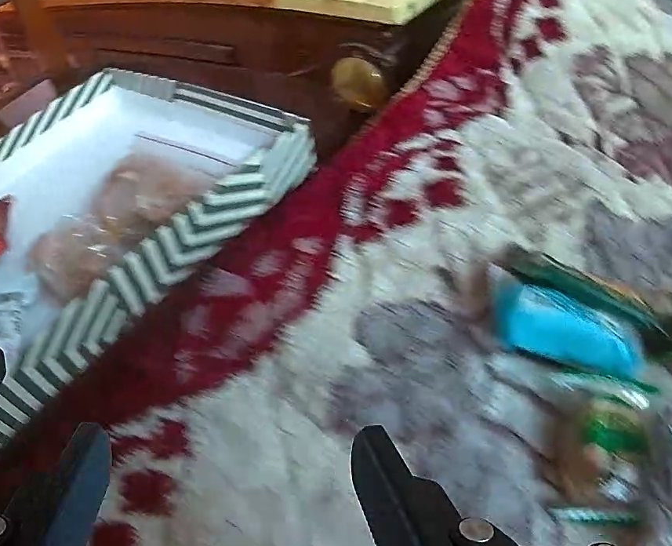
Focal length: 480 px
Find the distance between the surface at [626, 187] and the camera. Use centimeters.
approximately 30.2 cm
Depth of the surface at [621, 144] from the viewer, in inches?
approximately 13.9 in
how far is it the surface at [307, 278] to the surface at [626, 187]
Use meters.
approximately 0.242 m
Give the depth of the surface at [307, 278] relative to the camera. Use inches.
approximately 10.2 in
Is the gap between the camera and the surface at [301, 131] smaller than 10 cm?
no
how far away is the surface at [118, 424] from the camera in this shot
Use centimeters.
approximately 21.1 cm
